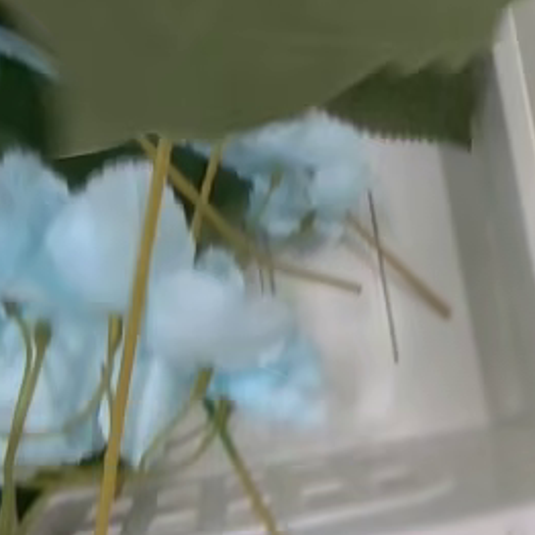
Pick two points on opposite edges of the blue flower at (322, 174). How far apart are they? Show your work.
Real size ≈ 4.3 cm
Edge pixels: (252, 195), (365, 162)
Size in pixels = √((365 - 252)² + (195 - 162)²) = 118 px
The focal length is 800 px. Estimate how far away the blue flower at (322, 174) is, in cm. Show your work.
Distance from the camera = focal length × real size / size in pixels = 800 × 4.3 / 118 = 29.2 cm
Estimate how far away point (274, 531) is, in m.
0.230
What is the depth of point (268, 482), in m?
0.294
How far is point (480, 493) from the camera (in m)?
0.247
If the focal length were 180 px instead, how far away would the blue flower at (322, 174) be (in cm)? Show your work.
Distance from the camera = focal length × real size / size in pixels = 180 × 4.3 / 118 = 6.6 cm
